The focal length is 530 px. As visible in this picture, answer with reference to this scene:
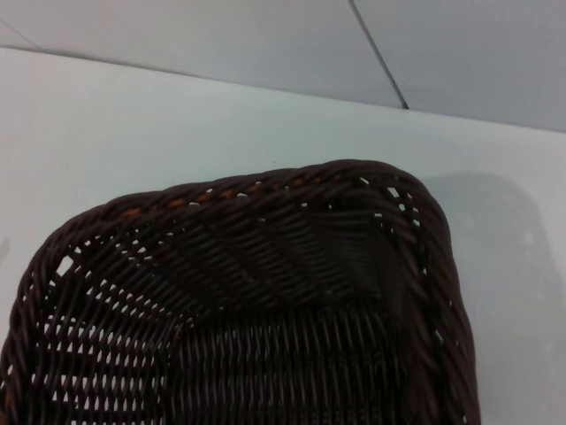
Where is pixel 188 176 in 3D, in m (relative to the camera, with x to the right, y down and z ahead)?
(-0.073, -0.027, 0.393)

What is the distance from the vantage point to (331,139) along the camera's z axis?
347 mm

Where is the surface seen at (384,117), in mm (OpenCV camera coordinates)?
(60, -60, 336)

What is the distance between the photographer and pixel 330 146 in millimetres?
346

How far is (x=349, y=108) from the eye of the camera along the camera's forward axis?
0.348 m

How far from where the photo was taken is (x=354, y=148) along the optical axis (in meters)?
0.339

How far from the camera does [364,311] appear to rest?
0.963 feet

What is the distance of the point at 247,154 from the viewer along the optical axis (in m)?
0.376

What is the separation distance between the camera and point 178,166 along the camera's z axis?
1.316ft

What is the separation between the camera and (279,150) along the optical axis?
0.363 m

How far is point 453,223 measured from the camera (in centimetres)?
30.2
